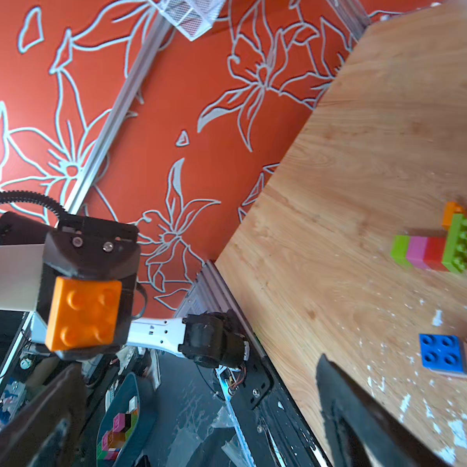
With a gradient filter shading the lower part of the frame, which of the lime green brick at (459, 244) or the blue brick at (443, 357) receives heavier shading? the blue brick
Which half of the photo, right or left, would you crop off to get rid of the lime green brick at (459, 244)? right
